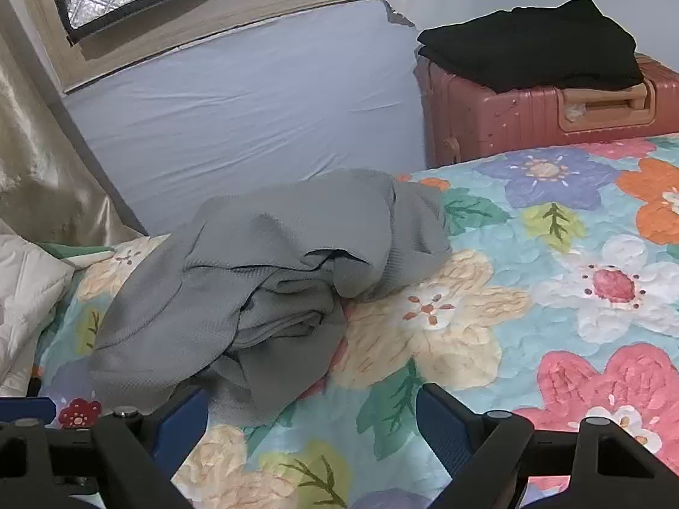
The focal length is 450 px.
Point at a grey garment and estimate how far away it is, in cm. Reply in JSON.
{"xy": [234, 302], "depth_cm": 37.4}
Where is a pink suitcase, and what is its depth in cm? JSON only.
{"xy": [470, 122], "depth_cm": 59.6}
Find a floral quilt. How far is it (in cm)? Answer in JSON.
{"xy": [625, 283], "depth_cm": 33.5}
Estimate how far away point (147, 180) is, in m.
0.959
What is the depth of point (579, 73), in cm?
49.8
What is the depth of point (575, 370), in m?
0.303
